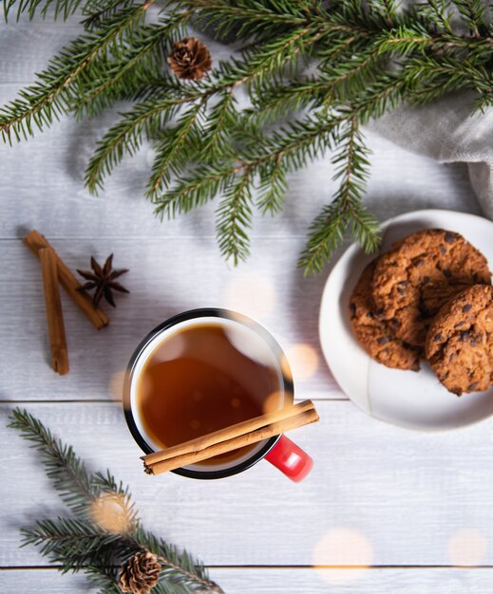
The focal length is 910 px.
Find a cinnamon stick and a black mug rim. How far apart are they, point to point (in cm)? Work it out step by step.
Cinnamon stick: pixel (231, 438), depth ~ 44.3 cm
Black mug rim: pixel (178, 321), depth ~ 46.1 cm
Gap in the image plane ~ 6.3 cm
Depth gap = 46.1 - 44.3 = 1.8 cm
Total distance = sqrt(gap in the image plane**2 + depth gap**2) = sqrt(6.3**2 + 1.8**2) = 6.6 cm
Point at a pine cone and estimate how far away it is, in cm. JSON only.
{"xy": [190, 59], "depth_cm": 46.9}
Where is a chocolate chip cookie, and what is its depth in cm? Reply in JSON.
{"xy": [377, 328], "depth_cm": 49.1}
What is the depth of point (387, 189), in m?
0.519
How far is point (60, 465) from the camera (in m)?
0.506
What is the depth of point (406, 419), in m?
0.496
